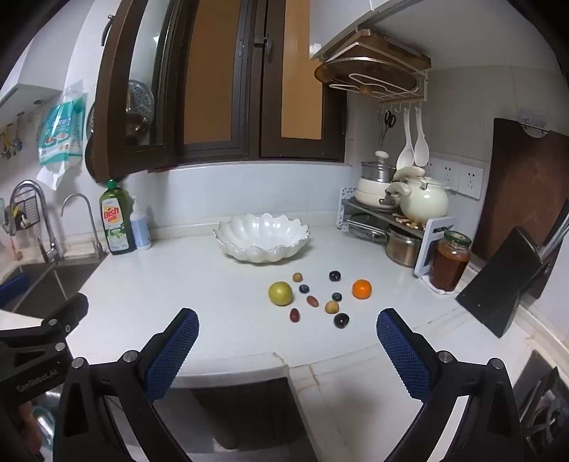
Let me know the depth of the spot at pixel (468,303).
=> About 15.1 inches.
How much is the distance from the spot at pixel (468,303) to the spot at pixel (189,329)?
=> Somewhere around 22.7 inches.
hey which is further back, the spot at pixel (189,329) or the spot at pixel (144,209)
=> The spot at pixel (144,209) is more distant.
Camera-to-spot at pixel (402,336) range?
=> It's roughly 3.2 inches from the lens.
What's the camera depth reading for the spot at pixel (115,138)?
=> It's roughly 14.0 inches from the lens.
